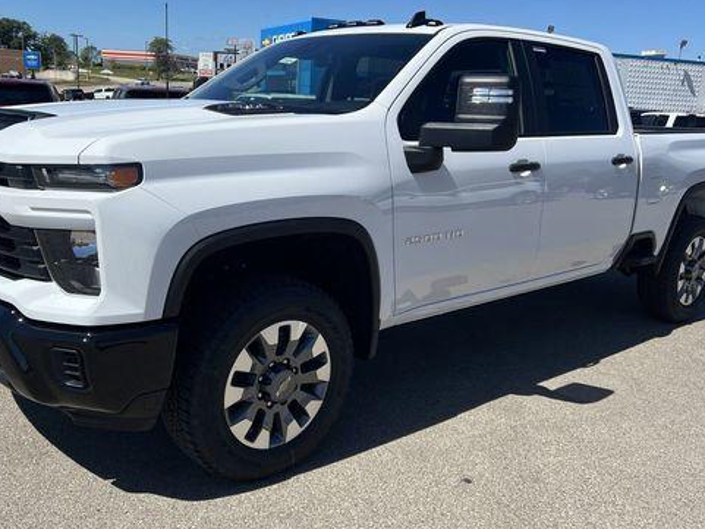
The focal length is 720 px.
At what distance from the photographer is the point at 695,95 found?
3447 centimetres

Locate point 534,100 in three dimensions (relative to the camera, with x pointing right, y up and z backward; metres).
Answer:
(1.02, 0.92, -4.08)

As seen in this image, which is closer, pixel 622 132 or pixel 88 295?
pixel 88 295

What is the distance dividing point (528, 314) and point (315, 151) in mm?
3403

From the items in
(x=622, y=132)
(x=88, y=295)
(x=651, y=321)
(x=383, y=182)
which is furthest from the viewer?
(x=651, y=321)

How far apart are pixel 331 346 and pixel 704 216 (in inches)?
156

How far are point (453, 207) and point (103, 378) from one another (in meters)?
1.81

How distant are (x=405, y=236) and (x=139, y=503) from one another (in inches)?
63.3

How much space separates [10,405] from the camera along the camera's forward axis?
3683 millimetres

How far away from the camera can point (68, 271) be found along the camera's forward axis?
2.53 meters

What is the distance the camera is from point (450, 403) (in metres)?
4.04

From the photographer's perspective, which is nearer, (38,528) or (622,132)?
(38,528)

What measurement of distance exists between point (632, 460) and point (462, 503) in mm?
979

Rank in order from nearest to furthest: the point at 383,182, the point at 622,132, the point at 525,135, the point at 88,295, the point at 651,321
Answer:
1. the point at 88,295
2. the point at 383,182
3. the point at 525,135
4. the point at 622,132
5. the point at 651,321

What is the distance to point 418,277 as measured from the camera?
347 centimetres

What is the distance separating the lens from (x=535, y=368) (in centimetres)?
462

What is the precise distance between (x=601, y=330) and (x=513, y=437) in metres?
2.19

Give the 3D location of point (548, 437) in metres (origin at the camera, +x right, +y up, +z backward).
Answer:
(0.99, -0.87, -3.68)

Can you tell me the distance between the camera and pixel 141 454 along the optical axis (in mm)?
3315

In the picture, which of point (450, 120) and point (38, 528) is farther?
point (450, 120)

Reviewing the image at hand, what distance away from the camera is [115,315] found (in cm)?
250

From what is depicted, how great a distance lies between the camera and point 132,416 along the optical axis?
8.80 feet

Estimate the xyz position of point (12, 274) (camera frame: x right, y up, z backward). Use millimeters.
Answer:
(-1290, -39, -2706)
